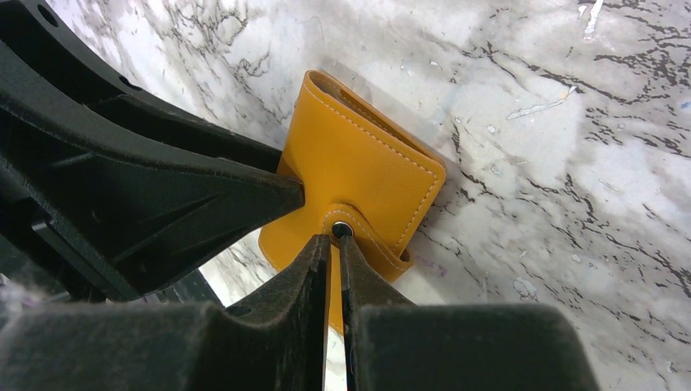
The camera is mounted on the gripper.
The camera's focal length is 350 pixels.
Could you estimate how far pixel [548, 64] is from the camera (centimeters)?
10.3
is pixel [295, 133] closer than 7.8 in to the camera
yep
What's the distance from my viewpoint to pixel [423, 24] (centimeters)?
12.4
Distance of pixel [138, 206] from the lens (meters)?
0.131
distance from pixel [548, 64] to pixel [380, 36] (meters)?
0.062
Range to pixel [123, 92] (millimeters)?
140
